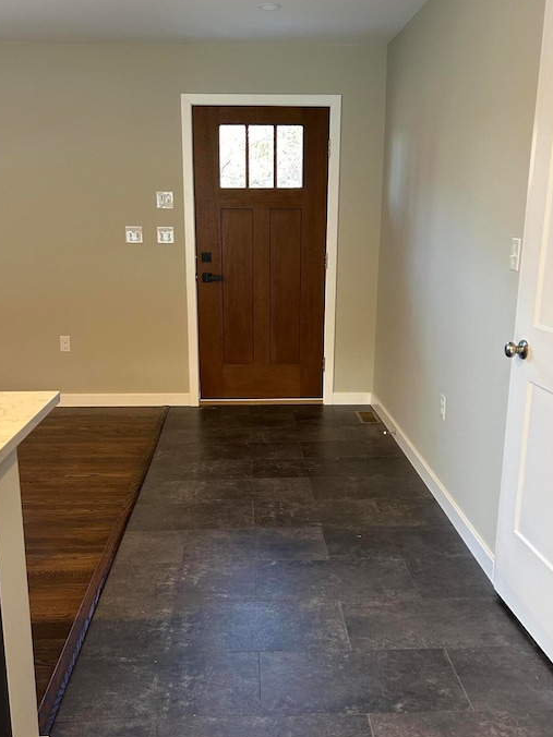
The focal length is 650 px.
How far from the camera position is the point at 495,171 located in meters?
2.48

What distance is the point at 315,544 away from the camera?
2712 millimetres

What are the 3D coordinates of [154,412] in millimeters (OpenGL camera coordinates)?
(-857, -311, -4513)

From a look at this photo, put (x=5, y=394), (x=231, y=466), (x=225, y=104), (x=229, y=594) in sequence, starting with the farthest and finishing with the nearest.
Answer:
(x=225, y=104), (x=231, y=466), (x=229, y=594), (x=5, y=394)

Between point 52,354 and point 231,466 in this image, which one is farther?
point 52,354

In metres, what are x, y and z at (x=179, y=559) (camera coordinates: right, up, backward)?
(-0.39, -0.77, -2.58)

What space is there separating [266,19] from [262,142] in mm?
838

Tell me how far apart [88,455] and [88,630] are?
1687 millimetres

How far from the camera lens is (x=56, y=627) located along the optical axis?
6.97 ft

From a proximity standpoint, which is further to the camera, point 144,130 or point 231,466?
point 144,130

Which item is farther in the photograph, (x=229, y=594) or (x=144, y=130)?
(x=144, y=130)

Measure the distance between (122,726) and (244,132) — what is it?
145 inches

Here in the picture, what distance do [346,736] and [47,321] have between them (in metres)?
3.62

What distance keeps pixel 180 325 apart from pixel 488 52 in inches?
106

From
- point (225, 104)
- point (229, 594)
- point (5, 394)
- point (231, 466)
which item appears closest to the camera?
point (5, 394)

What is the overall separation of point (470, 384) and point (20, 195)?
10.7ft

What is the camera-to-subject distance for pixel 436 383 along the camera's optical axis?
10.6ft

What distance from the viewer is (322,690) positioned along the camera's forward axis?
73.4 inches

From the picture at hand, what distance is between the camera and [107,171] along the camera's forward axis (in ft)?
14.3

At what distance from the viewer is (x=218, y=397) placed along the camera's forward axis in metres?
4.77

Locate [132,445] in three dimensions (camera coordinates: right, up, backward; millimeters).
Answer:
(-867, -464, -3867)

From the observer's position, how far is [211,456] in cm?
371

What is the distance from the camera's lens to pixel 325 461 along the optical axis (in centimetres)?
365
